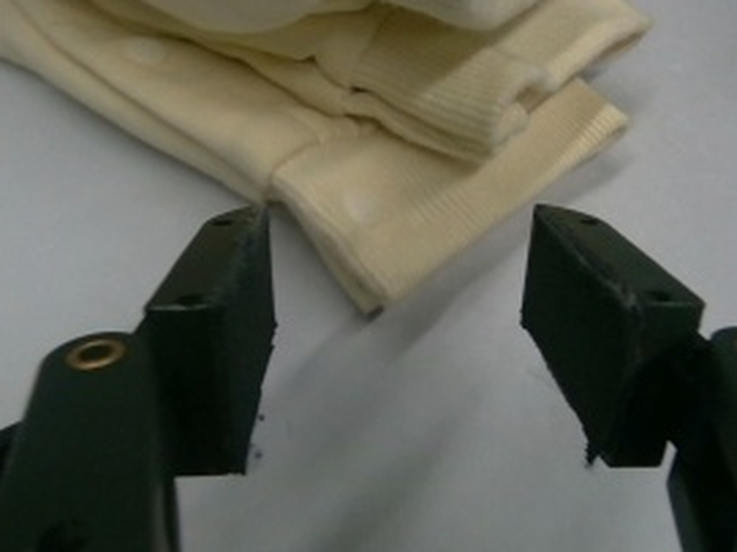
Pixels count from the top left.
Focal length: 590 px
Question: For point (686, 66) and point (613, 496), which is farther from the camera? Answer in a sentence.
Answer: My answer is point (686, 66).

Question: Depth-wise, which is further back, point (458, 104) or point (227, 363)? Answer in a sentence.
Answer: I'd go with point (458, 104).

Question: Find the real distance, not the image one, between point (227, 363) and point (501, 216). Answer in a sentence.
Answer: My estimate is 81 mm.

